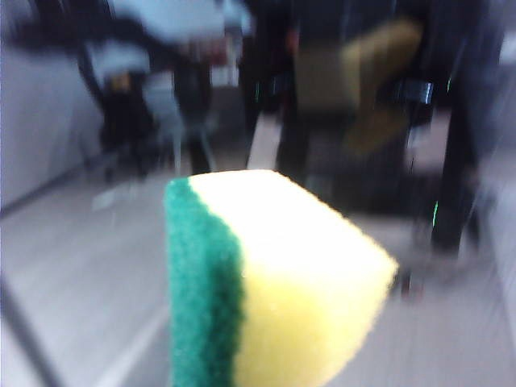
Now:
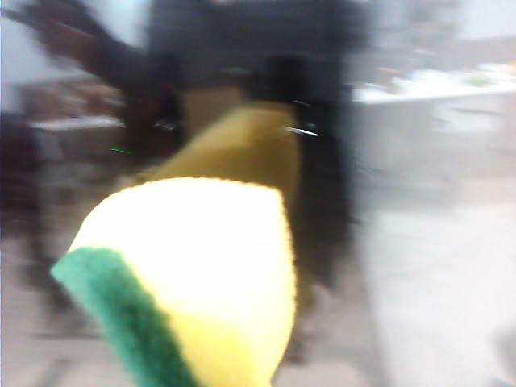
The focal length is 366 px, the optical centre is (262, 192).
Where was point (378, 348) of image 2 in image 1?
out of view
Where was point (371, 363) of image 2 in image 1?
out of view
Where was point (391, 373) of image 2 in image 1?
out of view
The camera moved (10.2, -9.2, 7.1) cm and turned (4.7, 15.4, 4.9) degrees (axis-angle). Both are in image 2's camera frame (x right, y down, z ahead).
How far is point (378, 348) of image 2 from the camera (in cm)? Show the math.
In image 1: out of view, so can't triangulate
Depth: about 78.0 cm
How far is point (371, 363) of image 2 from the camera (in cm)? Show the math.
In image 1: out of view, so can't triangulate
Depth: about 74.8 cm
